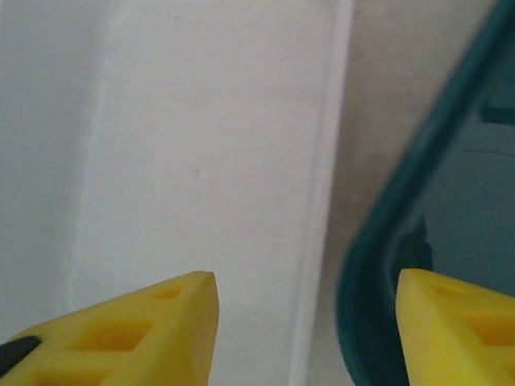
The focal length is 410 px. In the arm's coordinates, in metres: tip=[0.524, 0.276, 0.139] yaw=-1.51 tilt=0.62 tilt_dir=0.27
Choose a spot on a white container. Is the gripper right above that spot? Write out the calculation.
White container: pixel (160, 73)
Where the gripper would land: (340, 240)
Gap right in the picture ≈ -0.097 m
Gap up in the picture ≈ 0.092 m
Picture right, in the arm's axes = (cos(yaw), sin(yaw)) = (cos(-1.51), sin(-1.51)) = (0.061, -0.998)
Picture up, in the arm's axes = (-sin(yaw), cos(yaw)) = (0.998, 0.061)
Move = gap right · picture right + gap up · picture up = -0.097 · (0.061, -0.998) + 0.092 · (0.998, 0.061) = (0.086, 0.102) m
Goal = tip + move = (0.524, 0.276) + (0.086, 0.102) = (0.610, 0.378) m
Distance to move = √(0.086² + 0.102²) = 0.133 m
Lined up (within 0.02 m)? 0.133 ≥ 0.02, so no
